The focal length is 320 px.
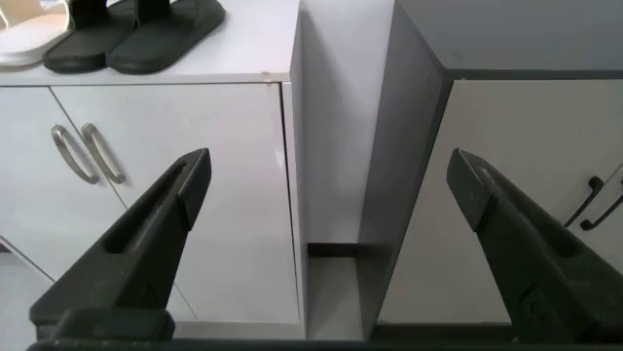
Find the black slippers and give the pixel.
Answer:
(136, 34)

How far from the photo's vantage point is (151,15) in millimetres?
408

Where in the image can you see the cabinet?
(229,185)

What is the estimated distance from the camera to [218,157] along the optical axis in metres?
0.421

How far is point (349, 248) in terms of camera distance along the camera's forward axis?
0.938 m
